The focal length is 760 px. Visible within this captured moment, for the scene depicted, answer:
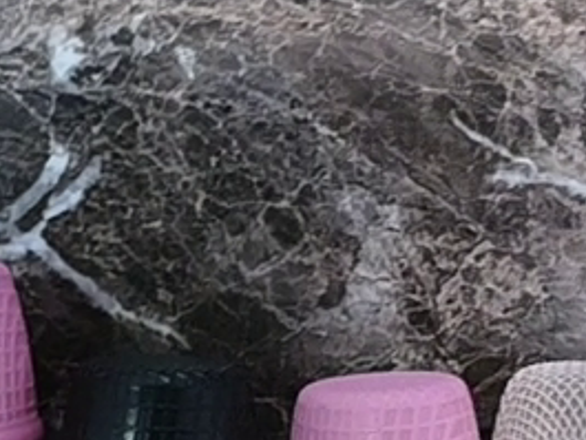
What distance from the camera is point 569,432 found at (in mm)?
147

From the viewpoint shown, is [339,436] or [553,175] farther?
[553,175]

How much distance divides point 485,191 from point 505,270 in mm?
21

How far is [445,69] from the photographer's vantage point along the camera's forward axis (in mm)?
196

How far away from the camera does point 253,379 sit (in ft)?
0.585

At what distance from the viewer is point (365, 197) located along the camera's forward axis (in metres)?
0.188

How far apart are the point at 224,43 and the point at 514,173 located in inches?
3.20

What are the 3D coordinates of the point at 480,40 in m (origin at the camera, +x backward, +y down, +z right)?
(-0.198, -0.048, 0.052)

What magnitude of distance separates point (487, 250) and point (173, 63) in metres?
0.092

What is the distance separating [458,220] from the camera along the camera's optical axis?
7.49 inches

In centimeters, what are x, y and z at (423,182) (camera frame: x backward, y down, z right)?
(-19.0, -1.0, 3.3)

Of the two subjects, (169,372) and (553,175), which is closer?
(169,372)

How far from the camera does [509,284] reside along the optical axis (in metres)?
0.190

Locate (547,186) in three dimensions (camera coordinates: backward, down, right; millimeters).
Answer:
(-195, -10, 68)

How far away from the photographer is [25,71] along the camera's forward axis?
182mm

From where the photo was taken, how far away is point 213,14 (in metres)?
0.190

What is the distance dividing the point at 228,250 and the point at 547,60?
102mm

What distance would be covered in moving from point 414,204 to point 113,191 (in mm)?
74

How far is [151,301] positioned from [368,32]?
89 millimetres

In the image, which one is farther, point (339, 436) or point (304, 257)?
point (304, 257)

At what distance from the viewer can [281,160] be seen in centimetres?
18.7
